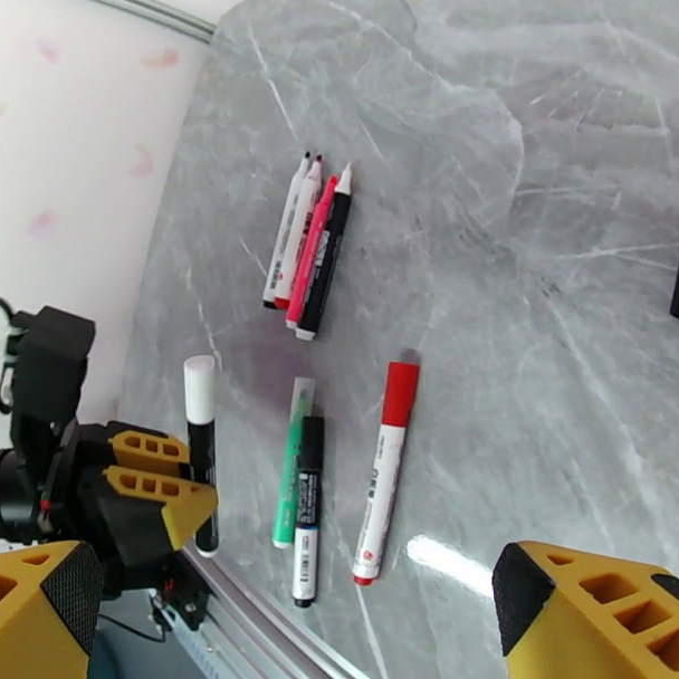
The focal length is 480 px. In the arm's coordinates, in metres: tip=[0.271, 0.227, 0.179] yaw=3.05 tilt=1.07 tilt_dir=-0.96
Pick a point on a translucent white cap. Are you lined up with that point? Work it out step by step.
Translucent white cap: pixel (200, 366)
Where the gripper would land if lowered straight down: (564, 496)
Offset right in the picture: about -0.124 m
Offset up in the picture: about 0.071 m
Picture right, in the arm's axes = (cos(yaw), sin(yaw)) = (cos(3.05), sin(3.05)) = (-0.996, 0.091)
Picture up, in the arm's axes = (-sin(yaw), cos(yaw)) = (-0.091, -0.996)
Move = offset right * picture right + offset up * picture up = -0.124 * (-0.996, 0.091) + 0.071 * (-0.091, -0.996) = (0.117, -0.082) m
Target = tip + move = (0.271, 0.227) + (0.117, -0.082) = (0.388, 0.145) m
Distance to move = sqrt(0.117^2 + (-0.082)^2) = 0.143 m
Lined up (within 0.02 m)? 0.143 >= 0.02, so no
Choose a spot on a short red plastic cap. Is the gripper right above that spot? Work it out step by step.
Short red plastic cap: pixel (401, 383)
Where the gripper would land if lowered straight down: (564, 496)
Offset right in the picture: about -0.093 m
Offset up in the picture: about 0.072 m
Picture right, in the arm's axes = (cos(yaw), sin(yaw)) = (cos(3.05), sin(3.05)) = (-0.996, 0.091)
Picture up, in the arm's axes = (-sin(yaw), cos(yaw)) = (-0.091, -0.996)
Move = offset right * picture right + offset up * picture up = -0.093 * (-0.996, 0.091) + 0.072 * (-0.091, -0.996) = (0.086, -0.080) m
Target = tip + move = (0.271, 0.227) + (0.086, -0.080) = (0.357, 0.147) m
Distance to move = sqrt(0.086^2 + (-0.080)^2) = 0.117 m
Lined up (within 0.02 m)? 0.117 >= 0.02, so no
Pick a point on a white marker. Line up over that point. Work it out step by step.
White marker: pixel (312, 184)
Where the gripper would land if lowered straight down: (564, 496)
Offset right in the picture: about -0.162 m
Offset up in the picture: about 0.241 m
Picture right, in the arm's axes = (cos(yaw), sin(yaw)) = (cos(3.05), sin(3.05)) = (-0.996, 0.091)
Picture up, in the arm's axes = (-sin(yaw), cos(yaw)) = (-0.091, -0.996)
Move = offset right * picture right + offset up * picture up = -0.162 * (-0.996, 0.091) + 0.241 * (-0.091, -0.996) = (0.139, -0.255) m
Target = tip + move = (0.271, 0.227) + (0.139, -0.255) = (0.410, -0.028) m
Distance to move = sqrt(0.139^2 + (-0.255)^2) = 0.290 m
Lined up to begin with (within 0.02 m)? 0.290 >= 0.02, so no
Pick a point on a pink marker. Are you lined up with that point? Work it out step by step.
Pink marker: pixel (305, 265)
Where the gripper would land if lowered straight down: (564, 496)
Offset right in the picture: about -0.171 m
Offset up in the picture: about 0.172 m
Picture right, in the arm's axes = (cos(yaw), sin(yaw)) = (cos(3.05), sin(3.05)) = (-0.996, 0.091)
Picture up, in the arm's axes = (-sin(yaw), cos(yaw)) = (-0.091, -0.996)
Move = offset right * picture right + offset up * picture up = -0.171 * (-0.996, 0.091) + 0.172 * (-0.091, -0.996) = (0.155, -0.187) m
Target = tip + move = (0.271, 0.227) + (0.155, -0.187) = (0.426, 0.040) m
Distance to move = sqrt(0.155^2 + (-0.187)^2) = 0.243 m
Lined up (within 0.02 m)? 0.243 >= 0.02, so no
